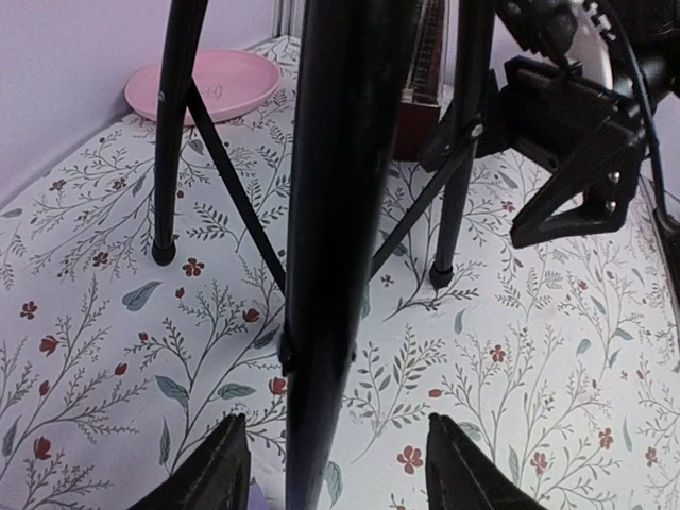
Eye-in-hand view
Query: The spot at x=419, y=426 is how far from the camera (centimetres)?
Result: That's 20.6 cm.
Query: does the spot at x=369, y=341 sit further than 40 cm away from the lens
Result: No
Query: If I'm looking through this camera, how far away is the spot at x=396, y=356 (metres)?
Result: That's 0.236 m.
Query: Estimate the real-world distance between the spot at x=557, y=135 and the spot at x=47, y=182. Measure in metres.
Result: About 0.450 m.
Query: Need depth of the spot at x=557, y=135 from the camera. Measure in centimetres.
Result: Its depth is about 19.1 cm.
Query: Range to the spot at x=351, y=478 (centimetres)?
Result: 18.1 cm or so.
